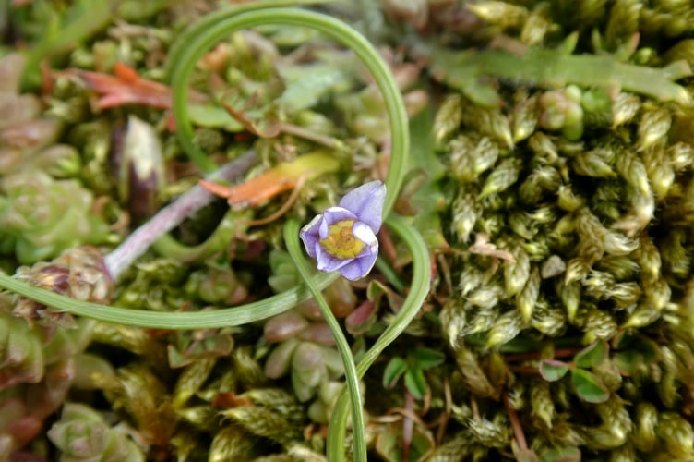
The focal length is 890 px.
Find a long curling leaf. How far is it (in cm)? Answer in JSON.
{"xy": [294, 20], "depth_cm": 8.8}
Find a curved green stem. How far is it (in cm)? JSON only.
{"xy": [394, 326], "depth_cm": 7.7}
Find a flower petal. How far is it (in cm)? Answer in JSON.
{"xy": [366, 203], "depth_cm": 7.5}
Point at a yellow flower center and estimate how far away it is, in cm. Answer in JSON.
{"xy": [342, 240], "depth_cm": 7.8}
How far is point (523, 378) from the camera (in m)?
0.090
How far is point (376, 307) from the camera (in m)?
0.090
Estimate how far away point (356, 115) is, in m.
0.100
